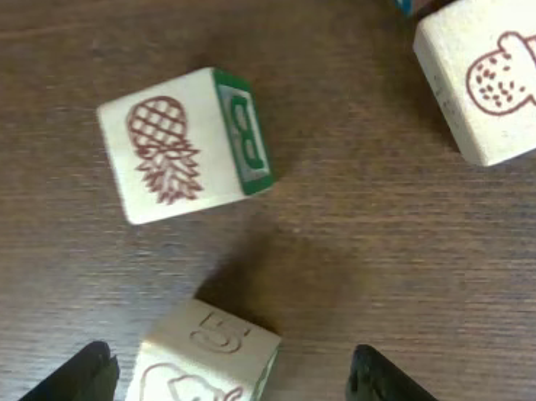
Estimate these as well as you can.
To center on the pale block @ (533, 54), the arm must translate right.
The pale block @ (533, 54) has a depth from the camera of 83 millimeters.
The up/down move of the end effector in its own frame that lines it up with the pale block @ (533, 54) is 59 millimeters up.
